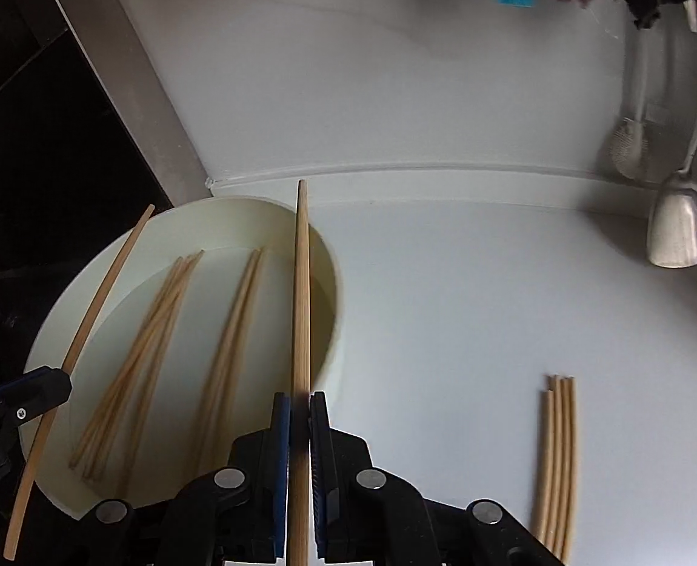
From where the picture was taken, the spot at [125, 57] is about 26.7 centimeters away.
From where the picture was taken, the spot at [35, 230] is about 41.6 centimeters away.
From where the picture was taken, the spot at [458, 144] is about 34.8 centimeters away.
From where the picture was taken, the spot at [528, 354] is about 26.0 centimeters away.
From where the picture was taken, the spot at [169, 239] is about 34.3 centimeters away.
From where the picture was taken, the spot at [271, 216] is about 30.7 centimeters away.
